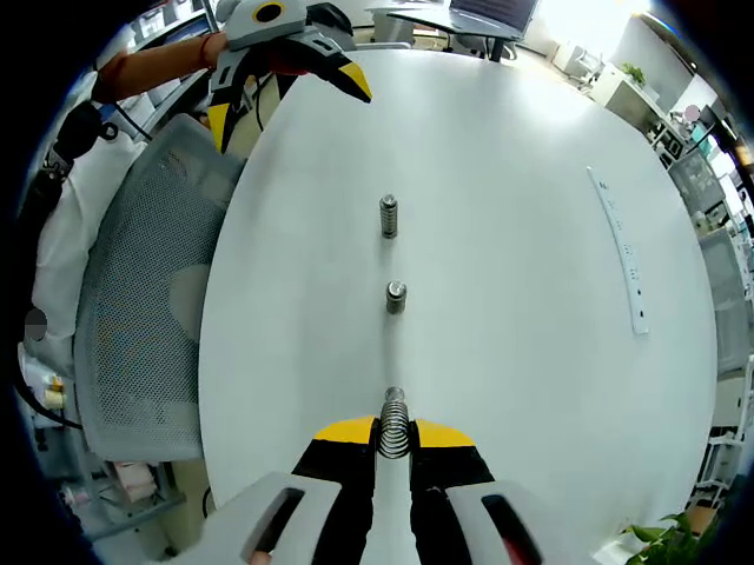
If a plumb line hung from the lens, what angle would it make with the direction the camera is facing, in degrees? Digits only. 18
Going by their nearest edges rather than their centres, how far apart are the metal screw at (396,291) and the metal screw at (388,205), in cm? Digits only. 6.7
